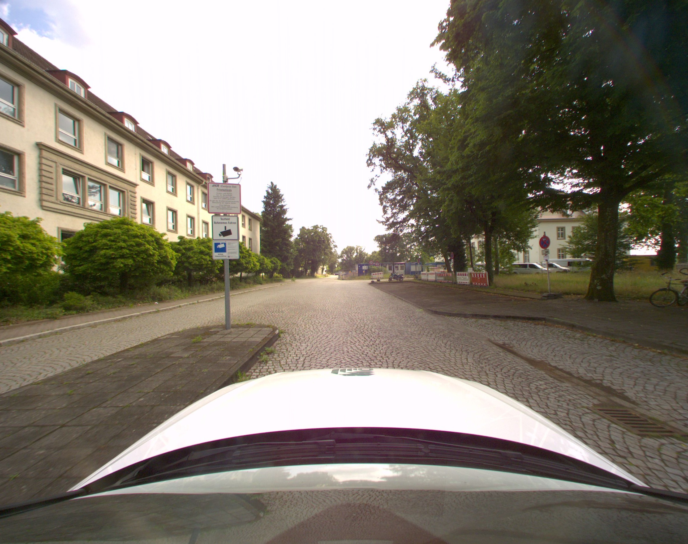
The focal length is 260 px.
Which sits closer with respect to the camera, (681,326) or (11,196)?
(681,326)

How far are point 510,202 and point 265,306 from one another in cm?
1261

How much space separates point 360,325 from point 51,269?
37.5 feet

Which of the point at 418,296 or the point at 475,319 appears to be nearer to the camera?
the point at 475,319

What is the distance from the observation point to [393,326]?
7.27 meters

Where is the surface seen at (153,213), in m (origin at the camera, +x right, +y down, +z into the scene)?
(-16.63, -4.80, 21.92)

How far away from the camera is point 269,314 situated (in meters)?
9.14

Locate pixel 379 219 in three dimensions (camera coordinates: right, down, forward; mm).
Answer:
(4770, -7639, 39436)

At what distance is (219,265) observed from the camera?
20.6m

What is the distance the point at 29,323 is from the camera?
8.68m

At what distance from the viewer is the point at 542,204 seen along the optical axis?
9867 millimetres

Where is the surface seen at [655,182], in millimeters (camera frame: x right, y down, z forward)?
(10553, -2972, 8861)

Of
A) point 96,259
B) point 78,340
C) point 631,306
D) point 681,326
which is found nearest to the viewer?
point 681,326

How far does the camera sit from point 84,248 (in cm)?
1199

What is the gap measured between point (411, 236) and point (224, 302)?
22.6 meters

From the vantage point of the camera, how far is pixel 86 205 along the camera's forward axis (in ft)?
52.6

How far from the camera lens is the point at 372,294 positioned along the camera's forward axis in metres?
17.8

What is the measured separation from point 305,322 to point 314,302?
5220 mm

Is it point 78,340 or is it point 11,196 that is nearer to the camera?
point 78,340

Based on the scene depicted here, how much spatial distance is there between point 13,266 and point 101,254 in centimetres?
387

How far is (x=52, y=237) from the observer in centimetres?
955

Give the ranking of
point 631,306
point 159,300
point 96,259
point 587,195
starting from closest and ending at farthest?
1. point 631,306
2. point 587,195
3. point 96,259
4. point 159,300

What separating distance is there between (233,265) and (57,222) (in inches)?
442
